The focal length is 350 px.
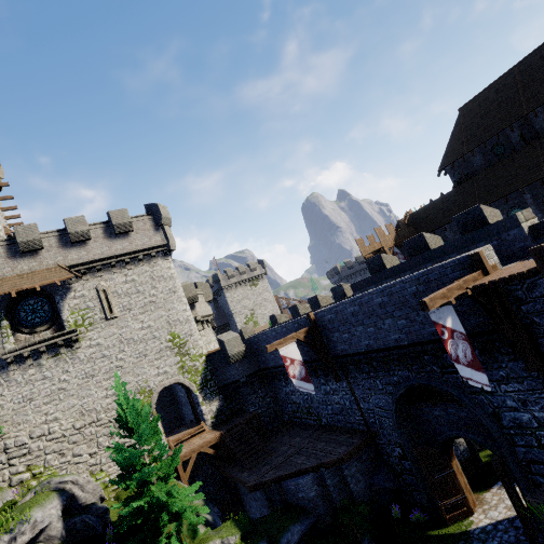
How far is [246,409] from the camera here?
26.4m

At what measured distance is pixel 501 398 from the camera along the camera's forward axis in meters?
12.5

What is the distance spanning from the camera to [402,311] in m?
14.4

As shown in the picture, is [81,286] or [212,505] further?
[81,286]

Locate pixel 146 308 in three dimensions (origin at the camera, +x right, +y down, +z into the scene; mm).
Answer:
(-9413, 2704, 25717)

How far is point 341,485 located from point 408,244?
41.9ft

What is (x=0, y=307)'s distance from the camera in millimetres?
21657

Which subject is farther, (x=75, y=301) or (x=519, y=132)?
(x=519, y=132)

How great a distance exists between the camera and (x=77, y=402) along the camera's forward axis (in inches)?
867

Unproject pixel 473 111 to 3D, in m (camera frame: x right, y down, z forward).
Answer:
(21.72, -17.31, 37.44)

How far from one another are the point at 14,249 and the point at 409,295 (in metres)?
24.3

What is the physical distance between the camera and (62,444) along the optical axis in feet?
67.7

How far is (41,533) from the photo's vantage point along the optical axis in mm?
15023

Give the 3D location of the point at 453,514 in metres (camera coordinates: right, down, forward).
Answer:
(8.19, 10.93, 15.79)

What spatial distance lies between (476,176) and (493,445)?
97.5ft

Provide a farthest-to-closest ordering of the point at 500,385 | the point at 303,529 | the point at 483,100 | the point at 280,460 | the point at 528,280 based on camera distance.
1. the point at 483,100
2. the point at 280,460
3. the point at 303,529
4. the point at 500,385
5. the point at 528,280

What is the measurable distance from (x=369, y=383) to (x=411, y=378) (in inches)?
111

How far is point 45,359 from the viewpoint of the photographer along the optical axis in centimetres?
2196

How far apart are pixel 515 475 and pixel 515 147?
31.9 metres

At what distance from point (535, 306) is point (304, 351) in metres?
12.6

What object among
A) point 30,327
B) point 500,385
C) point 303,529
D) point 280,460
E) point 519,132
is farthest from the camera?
point 519,132

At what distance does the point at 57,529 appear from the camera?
1535 cm
